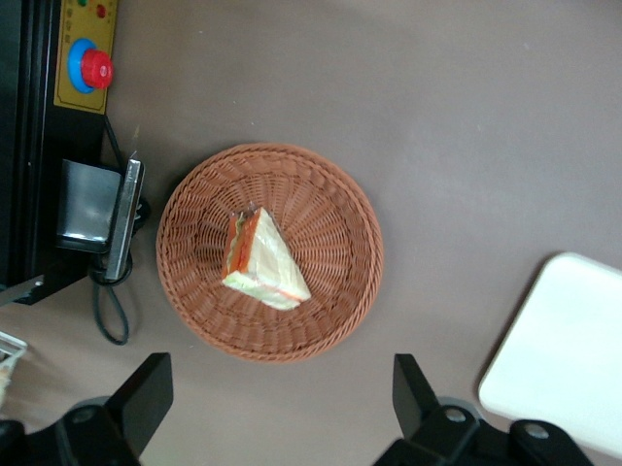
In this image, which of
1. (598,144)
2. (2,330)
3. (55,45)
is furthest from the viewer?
(2,330)

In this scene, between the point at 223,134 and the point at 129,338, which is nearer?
the point at 223,134

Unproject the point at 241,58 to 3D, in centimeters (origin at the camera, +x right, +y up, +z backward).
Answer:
(-9.3, 23.2, -48.5)

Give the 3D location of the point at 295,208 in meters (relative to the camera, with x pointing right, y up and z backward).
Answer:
(-0.024, 0.040, -0.508)

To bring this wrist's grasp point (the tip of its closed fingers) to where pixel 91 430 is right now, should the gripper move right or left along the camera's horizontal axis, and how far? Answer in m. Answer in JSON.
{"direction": "left", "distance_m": 0.045}

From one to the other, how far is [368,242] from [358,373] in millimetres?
227

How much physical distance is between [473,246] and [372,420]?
317 millimetres

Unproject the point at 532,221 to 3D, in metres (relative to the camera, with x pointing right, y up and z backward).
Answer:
(0.307, 0.023, -0.526)

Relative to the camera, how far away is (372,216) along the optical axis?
467mm

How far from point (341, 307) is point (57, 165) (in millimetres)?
388

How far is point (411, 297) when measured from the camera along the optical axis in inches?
21.76

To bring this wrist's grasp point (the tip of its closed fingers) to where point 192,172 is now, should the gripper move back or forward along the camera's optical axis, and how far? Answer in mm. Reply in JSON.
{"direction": "forward", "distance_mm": 301}

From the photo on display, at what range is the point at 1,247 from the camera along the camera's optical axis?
403mm

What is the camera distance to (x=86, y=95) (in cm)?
44.5

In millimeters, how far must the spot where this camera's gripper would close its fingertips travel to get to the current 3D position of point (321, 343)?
359

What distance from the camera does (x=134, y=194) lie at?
44.9 centimetres

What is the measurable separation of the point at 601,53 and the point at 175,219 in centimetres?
58.3

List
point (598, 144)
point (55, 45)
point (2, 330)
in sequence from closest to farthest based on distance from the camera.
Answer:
point (55, 45)
point (598, 144)
point (2, 330)

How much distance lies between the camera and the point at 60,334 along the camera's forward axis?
57.4 cm

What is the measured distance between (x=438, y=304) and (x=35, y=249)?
52.1 centimetres

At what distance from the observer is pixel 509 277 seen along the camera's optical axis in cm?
54.3

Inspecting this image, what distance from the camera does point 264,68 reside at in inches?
19.19

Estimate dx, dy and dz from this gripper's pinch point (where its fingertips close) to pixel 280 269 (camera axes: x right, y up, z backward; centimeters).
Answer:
(-2.8, 1.4, -29.8)

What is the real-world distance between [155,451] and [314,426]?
26.8cm

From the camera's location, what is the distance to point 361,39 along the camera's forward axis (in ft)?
1.57

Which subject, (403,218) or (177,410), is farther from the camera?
(177,410)
